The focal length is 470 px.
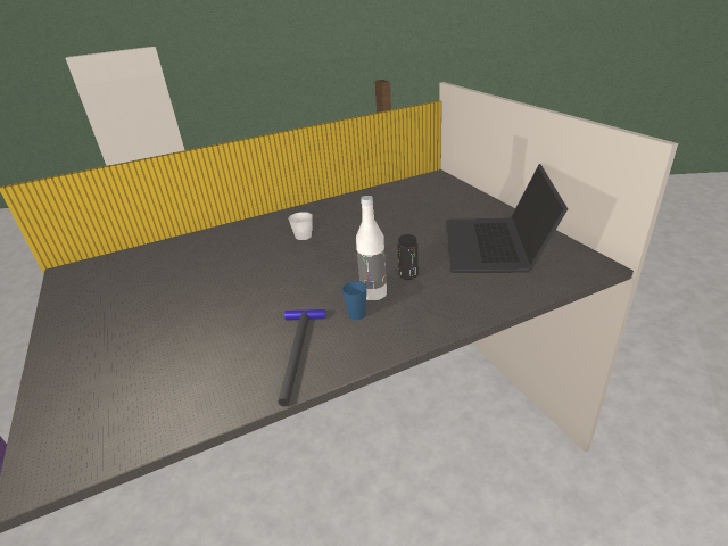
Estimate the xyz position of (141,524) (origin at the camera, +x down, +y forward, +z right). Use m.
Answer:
(0.908, 1.701, -0.802)

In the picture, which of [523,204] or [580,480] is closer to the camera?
[523,204]

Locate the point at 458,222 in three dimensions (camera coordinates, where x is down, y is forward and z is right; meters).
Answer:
(-0.181, 1.691, 0.341)

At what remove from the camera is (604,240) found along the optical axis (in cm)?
144.5

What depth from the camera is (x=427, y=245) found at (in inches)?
62.76

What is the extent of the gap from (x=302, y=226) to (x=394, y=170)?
0.617 metres

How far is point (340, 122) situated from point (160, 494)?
5.225 feet

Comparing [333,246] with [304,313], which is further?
[333,246]

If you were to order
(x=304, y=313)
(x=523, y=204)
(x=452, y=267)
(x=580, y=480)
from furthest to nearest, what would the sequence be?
1. (x=580, y=480)
2. (x=523, y=204)
3. (x=452, y=267)
4. (x=304, y=313)

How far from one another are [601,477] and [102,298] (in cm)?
182.5

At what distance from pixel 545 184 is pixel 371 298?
657 mm

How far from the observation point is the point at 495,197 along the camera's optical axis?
1.869m

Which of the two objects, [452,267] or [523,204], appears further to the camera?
[523,204]

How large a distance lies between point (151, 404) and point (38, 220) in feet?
2.982

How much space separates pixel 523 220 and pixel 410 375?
98.7 centimetres

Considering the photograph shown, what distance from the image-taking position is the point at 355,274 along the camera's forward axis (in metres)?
1.471

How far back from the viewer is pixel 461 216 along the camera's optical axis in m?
1.754

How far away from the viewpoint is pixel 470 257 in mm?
1484

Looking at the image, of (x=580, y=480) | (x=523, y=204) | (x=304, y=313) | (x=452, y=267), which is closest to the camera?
(x=304, y=313)

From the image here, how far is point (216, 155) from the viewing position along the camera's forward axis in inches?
67.54

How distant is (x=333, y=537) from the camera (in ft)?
5.292

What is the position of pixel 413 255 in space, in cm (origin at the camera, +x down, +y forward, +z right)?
(-5.1, 137.5, 14.4)

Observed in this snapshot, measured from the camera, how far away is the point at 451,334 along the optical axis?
1.200m
